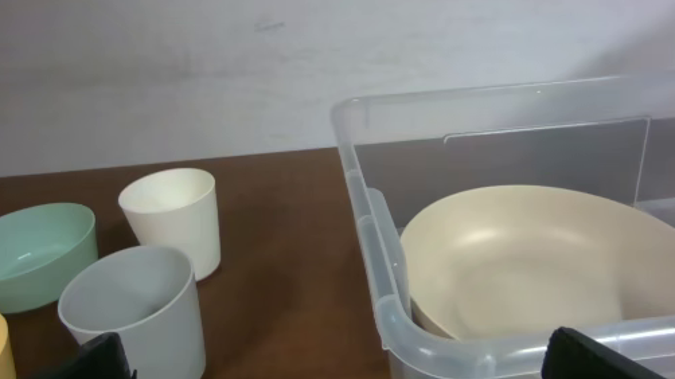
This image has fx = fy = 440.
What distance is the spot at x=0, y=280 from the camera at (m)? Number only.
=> 0.328
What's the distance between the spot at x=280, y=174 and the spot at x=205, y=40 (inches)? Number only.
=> 7.4
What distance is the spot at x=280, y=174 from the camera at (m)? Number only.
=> 0.556
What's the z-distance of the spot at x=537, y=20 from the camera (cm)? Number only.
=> 56.2
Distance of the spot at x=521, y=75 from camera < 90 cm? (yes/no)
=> Yes
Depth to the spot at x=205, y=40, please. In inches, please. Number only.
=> 21.5
